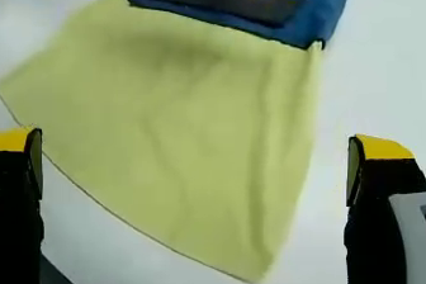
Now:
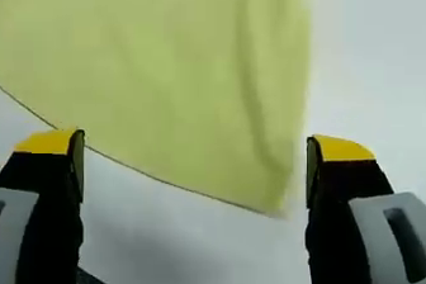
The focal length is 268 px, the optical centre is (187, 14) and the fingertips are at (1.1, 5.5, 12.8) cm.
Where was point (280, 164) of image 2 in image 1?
[269, 250]
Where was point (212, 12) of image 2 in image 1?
[234, 128]
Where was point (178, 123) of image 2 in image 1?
[189, 208]
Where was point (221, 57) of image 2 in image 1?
[236, 165]
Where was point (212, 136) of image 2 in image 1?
[215, 221]
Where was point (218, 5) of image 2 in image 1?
[240, 123]
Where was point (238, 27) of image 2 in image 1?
[255, 142]
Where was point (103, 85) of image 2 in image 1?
[128, 166]
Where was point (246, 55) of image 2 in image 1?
[257, 165]
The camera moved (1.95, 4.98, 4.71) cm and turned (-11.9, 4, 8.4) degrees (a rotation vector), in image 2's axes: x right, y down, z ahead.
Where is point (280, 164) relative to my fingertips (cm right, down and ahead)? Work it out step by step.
In image 1: (269, 250)
Lens distortion: too large to triangulate
Depth by eye ≈ 12.1 cm
Right of the camera ≈ 5.0 cm
Down from the camera ≈ 8.0 cm
From the fingertips = (right, down, depth) - fingertips = (5.0, 8.0, 12.1) - (1.1, 5.5, 12.8) = (3.9, 2.5, -0.7) cm
Between the fingers? no
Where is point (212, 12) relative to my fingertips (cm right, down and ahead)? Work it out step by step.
In image 1: (234, 128)
Lens distortion: too large to triangulate
Depth by eye ≈ 19.4 cm
Right of the camera = (x - centre x) * depth / focal length = (212 - 187) * 19.4 / 268 = 1.8 cm
Down from the camera = (y - centre y) * depth / focal length = (12 - 14) * 19.4 / 268 = -0.1 cm
From the fingertips = (right, down, depth) - fingertips = (1.8, -0.1, 19.4) - (1.1, 5.5, 12.8) = (0.7, -5.6, 6.6) cm
Between the fingers? no
